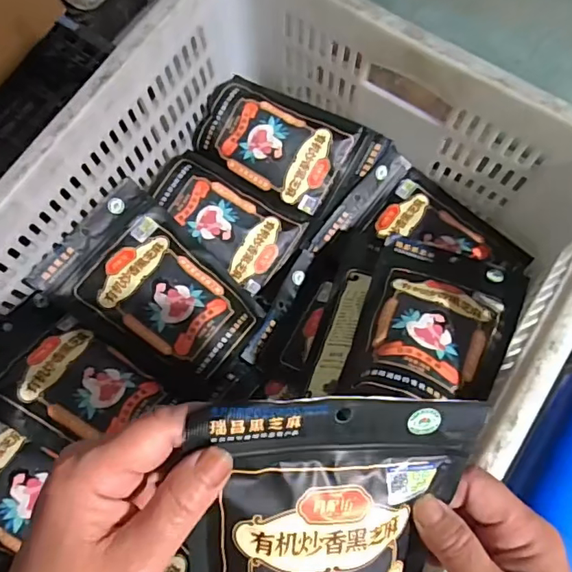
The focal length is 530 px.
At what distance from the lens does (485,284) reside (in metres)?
0.49

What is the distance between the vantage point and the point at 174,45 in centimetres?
48.3

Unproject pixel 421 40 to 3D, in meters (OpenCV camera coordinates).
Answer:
(0.114, -0.206, 0.443)

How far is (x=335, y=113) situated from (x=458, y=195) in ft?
0.54

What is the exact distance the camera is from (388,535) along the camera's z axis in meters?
0.25

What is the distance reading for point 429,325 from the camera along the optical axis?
1.424 ft

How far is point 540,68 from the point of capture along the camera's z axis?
4.532ft

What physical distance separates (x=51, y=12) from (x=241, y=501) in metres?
1.40

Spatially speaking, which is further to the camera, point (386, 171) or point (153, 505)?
point (386, 171)

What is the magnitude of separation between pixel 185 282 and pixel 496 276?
29.3cm

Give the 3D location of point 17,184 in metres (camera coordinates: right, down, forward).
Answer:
(-0.209, -0.079, 0.410)

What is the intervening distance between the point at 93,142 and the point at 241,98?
19.0 cm

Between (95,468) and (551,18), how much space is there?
1.72m

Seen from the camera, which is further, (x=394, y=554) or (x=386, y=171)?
(x=386, y=171)

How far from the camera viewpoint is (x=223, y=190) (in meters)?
0.58

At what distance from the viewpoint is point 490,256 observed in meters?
0.53

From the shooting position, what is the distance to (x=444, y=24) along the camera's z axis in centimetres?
150.0

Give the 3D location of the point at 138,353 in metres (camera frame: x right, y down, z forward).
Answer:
(-0.141, 0.064, 0.503)

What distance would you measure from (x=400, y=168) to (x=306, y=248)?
5.36 inches

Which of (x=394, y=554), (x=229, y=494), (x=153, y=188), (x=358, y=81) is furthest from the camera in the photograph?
(x=153, y=188)

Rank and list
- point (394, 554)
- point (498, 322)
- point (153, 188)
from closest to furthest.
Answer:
point (394, 554) → point (498, 322) → point (153, 188)

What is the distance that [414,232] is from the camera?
552mm

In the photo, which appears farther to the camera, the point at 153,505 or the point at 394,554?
the point at 394,554
